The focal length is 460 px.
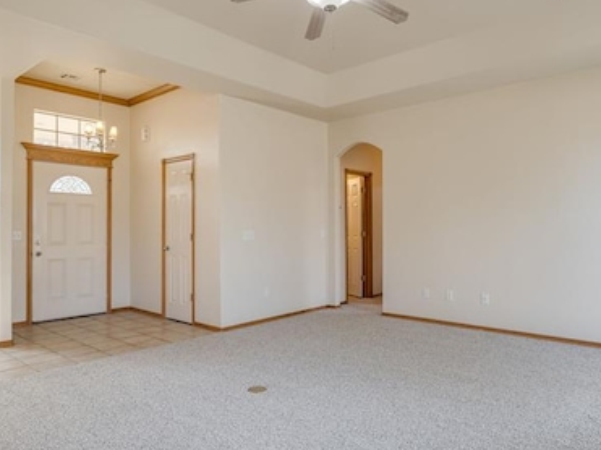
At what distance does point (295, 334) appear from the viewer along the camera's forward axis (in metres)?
5.40

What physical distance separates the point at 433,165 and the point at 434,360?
2.71 meters

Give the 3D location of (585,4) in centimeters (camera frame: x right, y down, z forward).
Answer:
(261, -201, 409)

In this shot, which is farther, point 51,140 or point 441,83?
point 51,140

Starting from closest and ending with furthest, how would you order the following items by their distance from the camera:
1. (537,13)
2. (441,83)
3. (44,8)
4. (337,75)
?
(44,8) < (537,13) < (441,83) < (337,75)

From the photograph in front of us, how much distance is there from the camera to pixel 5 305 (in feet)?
16.8

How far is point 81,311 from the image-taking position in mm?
6744

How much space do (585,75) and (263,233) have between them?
420 centimetres

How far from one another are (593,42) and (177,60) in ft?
12.9

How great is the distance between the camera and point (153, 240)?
6.83 m

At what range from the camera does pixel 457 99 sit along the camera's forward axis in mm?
5743

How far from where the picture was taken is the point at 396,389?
11.6 feet

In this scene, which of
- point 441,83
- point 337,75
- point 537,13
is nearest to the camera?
point 537,13

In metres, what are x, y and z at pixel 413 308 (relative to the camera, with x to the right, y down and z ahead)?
(1.56, 1.15, 6.20)

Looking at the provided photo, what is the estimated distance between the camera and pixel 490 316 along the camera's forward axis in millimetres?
5457

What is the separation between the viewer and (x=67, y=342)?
5246 mm

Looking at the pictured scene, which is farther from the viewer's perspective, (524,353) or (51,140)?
(51,140)

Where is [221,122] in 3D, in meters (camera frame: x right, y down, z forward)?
(-0.97, -1.28, 5.76)

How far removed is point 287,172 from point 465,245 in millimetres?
2660

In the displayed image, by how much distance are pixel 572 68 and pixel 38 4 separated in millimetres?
5041

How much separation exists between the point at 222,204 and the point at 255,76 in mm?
1580

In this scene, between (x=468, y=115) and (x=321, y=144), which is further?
(x=321, y=144)

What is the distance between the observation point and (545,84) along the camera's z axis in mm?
5030
